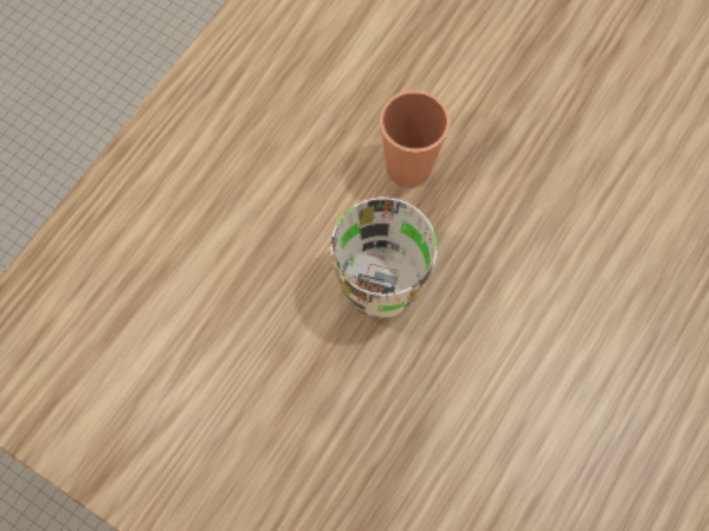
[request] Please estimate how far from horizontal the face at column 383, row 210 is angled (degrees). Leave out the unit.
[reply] 86
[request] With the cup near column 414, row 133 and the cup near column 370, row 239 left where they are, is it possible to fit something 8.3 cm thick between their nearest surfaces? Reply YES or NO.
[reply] NO
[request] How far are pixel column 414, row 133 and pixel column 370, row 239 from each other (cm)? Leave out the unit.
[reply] 12.2
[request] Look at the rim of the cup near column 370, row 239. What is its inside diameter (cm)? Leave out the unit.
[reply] 9.4
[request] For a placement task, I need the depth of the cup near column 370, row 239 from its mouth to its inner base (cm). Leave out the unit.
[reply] 9.4
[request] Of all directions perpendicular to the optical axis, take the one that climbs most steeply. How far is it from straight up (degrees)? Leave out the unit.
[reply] 69
